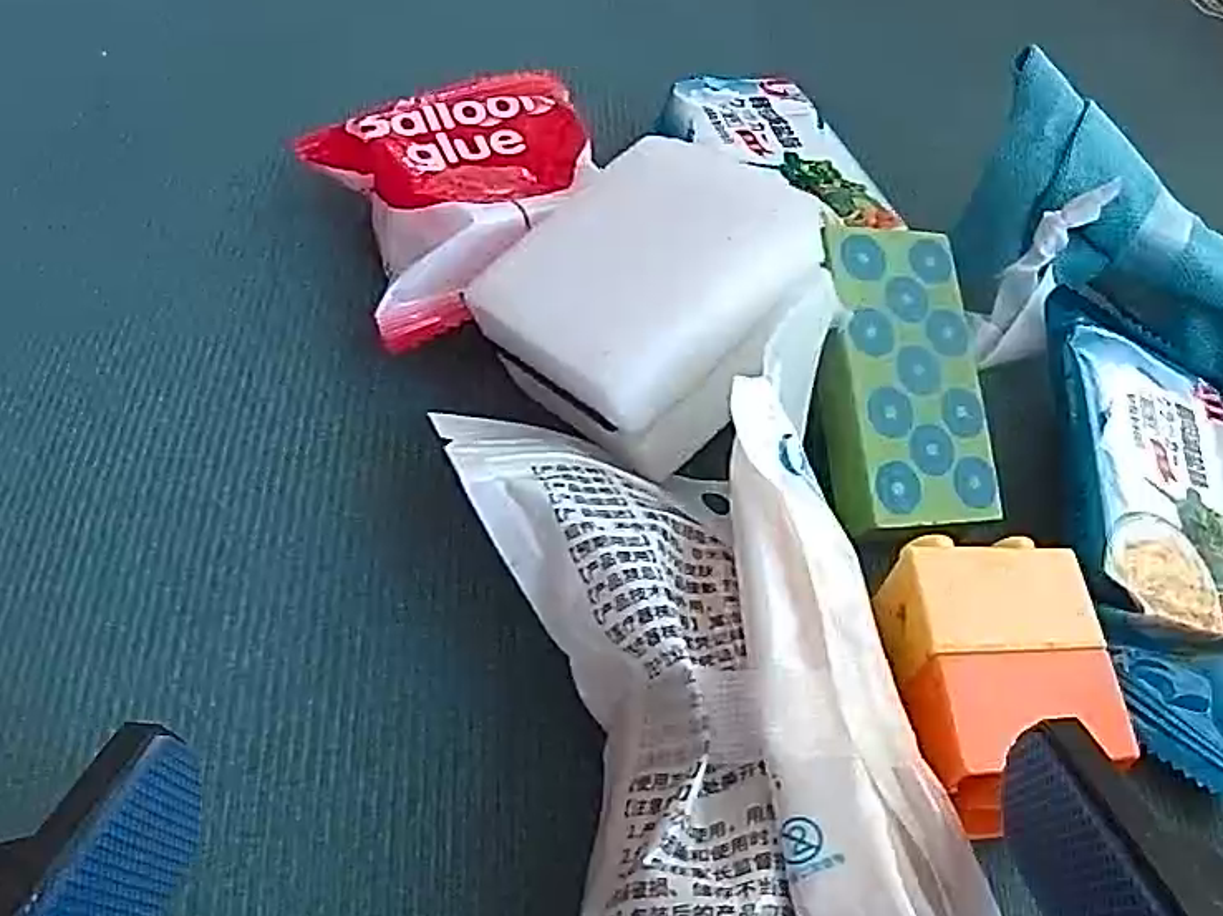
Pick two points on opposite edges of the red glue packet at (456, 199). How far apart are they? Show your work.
Actual size ≈ 5.0 cm
Edge pixels: (375, 234), (587, 144)
Size in pixels = sqrt((587 - 375)^2 + (234 - 144)^2) = 230 px
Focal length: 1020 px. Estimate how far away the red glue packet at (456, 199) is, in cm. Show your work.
Distance from the camera = focal length * actual size / size in pixels = 1020 * 5.0 / 230 = 22.2 cm
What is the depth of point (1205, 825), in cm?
15.7
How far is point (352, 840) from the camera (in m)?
0.140
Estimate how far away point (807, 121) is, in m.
0.243
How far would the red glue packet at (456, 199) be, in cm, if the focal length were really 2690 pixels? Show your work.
Distance from the camera = focal length * actual size / size in pixels = 2690 * 5.0 / 230 = 58.5 cm
